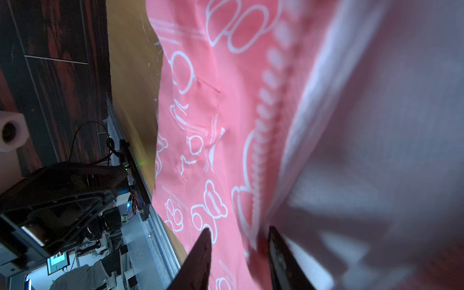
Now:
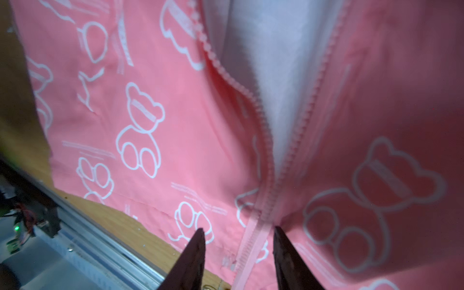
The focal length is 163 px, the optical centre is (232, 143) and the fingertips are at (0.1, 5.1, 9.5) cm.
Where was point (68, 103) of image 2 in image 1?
[171, 164]
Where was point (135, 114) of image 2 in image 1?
[207, 201]
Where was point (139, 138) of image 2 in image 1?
[206, 216]
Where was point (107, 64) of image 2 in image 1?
[199, 159]
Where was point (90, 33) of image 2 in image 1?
[193, 139]
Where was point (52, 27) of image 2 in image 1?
[174, 124]
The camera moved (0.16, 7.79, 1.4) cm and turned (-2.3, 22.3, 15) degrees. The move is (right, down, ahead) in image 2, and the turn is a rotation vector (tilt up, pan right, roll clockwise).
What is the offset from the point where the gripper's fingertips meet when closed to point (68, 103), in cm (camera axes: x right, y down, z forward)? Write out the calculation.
In image 1: (171, 164)
Lens distortion: small
Corrected for the turn = (171, 164) rotated by (2.3, -22.3, -15) degrees = (93, 191)
Disparity in y = 191 - 103 = 88 px
Pixels from centre = 191 - 143 = 48 px
Depth = (focal length * move down - pixels from centre * move ahead) / disparity = (163 * 7.79 - 48 * 1.4) / 88 = (1269.77 - 67.2) / 88 = 1202.57 / 88 = 13.7 cm
Right of the camera: about -13.9 cm
Down from the camera: about -3.2 cm
From the fingertips = (right, down, depth) - fingertips = (-13.9, -3.2, 13.7) - (0.1, 5.1, 9.5) = (-14.0, -8.3, 4.2) cm
Between the fingers? no
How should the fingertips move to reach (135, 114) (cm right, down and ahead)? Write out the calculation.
In image 1: (207, 201)
Lens distortion: small
Corrected for the turn = (207, 201) rotated by (2.3, -22.3, -15) degrees = (154, 215)
Disparity in y = 215 - 114 = 101 px
Pixels from centre = 215 - 143 = 72 px
Depth = (focal length * move down - pixels from centre * move ahead) / disparity = (163 * 7.79 - 72 * 1.4) / 101 = (1269.77 - 100.8) / 101 = 1168.97 / 101 = 11.6 cm
Right of the camera = (x - centre x) * depth / focal length = (135 - 232) * 11.6 / 163 = -6.9 cm
Down from the camera = (y - centre y) * depth / focal length = (114 - 143) * 11.6 / 163 = -2.1 cm
From the fingertips = (right, down, depth) - fingertips = (-6.9, -2.1, 11.6) - (0.1, 5.1, 9.5) = (-7.0, -7.2, 2.1) cm
Between the fingers? no
